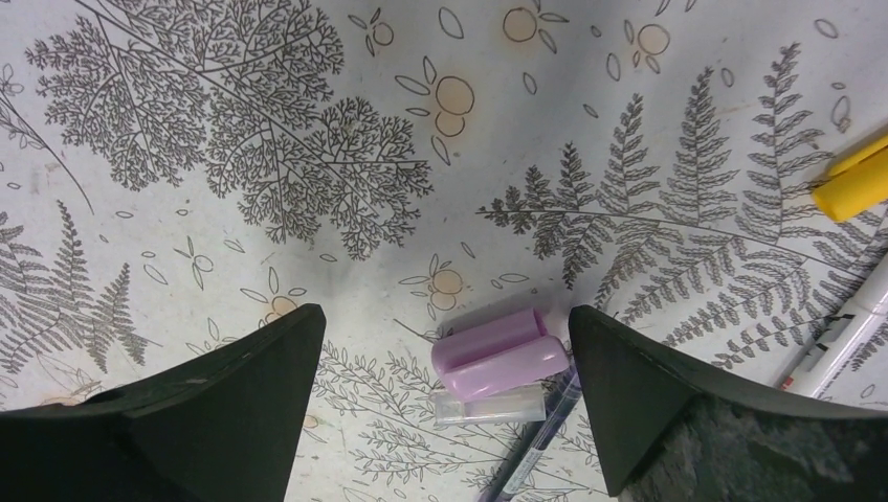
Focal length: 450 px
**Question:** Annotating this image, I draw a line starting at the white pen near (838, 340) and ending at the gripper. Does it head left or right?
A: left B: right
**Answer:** A

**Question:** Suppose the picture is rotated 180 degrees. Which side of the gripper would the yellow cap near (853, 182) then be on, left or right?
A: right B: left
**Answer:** B

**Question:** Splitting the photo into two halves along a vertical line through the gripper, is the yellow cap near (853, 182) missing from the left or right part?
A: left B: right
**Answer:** A

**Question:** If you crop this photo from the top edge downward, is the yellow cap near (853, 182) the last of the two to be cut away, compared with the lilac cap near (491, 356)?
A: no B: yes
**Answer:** A

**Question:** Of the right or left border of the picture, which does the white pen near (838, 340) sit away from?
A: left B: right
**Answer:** A

